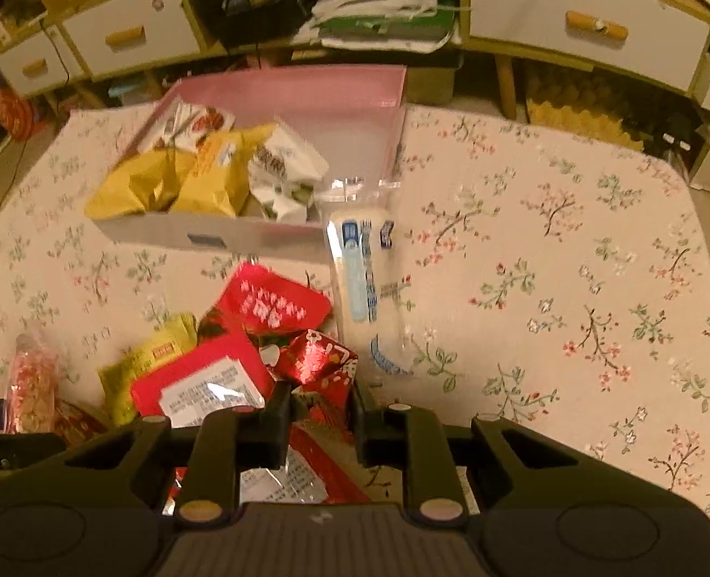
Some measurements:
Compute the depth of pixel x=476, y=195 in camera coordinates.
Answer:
30.7 cm
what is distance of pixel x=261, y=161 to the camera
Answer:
27.0 cm
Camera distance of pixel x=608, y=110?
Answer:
74.4 cm
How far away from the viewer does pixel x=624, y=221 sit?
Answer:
28.2 cm
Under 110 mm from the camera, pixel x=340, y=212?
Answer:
No
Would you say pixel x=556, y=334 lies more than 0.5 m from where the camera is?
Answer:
No
